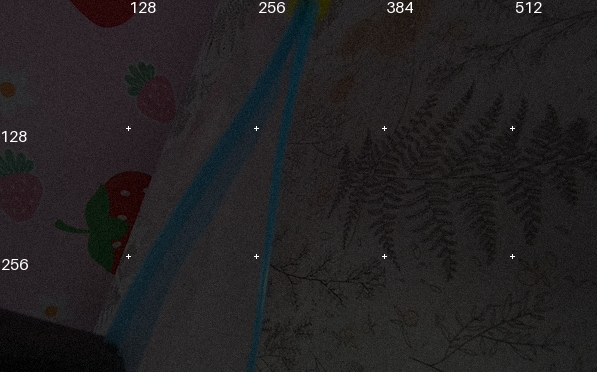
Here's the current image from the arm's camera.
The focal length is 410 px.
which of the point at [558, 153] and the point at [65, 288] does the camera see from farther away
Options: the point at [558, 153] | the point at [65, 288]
the point at [65, 288]
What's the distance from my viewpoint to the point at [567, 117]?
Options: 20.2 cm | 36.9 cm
20.2 cm
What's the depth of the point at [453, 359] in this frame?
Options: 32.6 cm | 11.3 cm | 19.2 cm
19.2 cm
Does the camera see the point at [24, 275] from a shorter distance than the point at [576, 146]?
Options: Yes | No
No
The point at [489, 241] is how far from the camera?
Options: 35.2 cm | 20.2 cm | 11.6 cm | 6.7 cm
20.2 cm
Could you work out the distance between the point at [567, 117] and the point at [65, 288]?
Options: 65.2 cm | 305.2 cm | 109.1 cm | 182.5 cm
65.2 cm
